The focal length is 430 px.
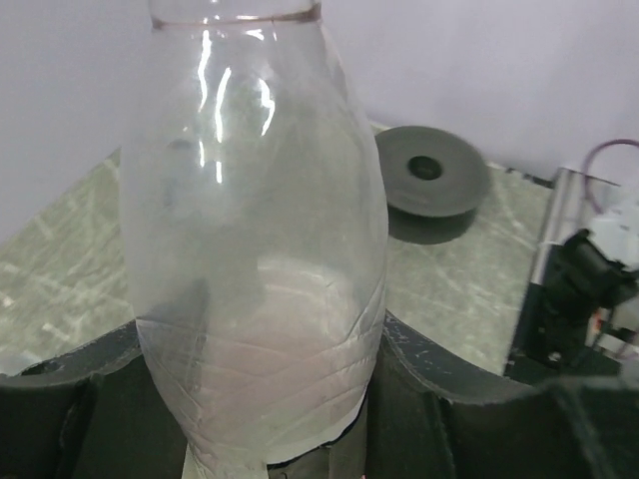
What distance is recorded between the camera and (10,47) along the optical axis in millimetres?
531

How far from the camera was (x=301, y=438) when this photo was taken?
101 mm

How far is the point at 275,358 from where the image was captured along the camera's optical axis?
0.318ft

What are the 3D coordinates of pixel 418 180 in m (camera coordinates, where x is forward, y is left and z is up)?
(0.653, -0.147, 0.089)

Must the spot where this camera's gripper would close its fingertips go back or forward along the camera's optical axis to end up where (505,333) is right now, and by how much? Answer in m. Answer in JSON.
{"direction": "forward", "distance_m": 0.431}

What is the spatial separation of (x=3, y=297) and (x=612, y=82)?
0.923 m

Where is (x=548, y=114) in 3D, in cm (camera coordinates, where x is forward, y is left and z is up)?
(72.6, -37.6, 20.6)

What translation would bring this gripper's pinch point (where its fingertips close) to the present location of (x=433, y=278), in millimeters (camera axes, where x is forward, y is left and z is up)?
(478, -177, -38)

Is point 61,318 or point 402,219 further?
point 402,219

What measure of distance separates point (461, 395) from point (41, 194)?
0.751 metres

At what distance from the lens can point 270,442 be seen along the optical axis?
0.327 feet

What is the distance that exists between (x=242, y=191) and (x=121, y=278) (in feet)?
1.846

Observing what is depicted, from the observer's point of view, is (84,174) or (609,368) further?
(84,174)

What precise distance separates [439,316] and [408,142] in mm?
286

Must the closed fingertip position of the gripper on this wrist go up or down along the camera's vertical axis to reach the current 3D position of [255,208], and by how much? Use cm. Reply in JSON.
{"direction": "up", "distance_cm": 2.6}

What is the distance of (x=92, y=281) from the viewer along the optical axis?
23.08 inches

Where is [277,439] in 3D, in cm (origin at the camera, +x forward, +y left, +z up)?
(10.0, 1.0, -4.7)

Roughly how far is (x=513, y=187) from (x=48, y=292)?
29.36 inches

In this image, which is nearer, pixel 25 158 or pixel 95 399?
pixel 95 399

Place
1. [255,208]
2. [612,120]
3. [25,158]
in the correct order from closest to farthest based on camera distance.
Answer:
[255,208]
[25,158]
[612,120]

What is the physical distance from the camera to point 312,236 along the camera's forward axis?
10.6cm

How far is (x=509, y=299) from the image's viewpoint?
0.613 metres

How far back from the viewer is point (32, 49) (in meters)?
0.556

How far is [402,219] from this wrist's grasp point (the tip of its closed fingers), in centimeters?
54.2

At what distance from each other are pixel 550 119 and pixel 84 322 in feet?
2.555

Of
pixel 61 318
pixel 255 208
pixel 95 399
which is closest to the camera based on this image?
pixel 95 399

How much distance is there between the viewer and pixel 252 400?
0.098 m
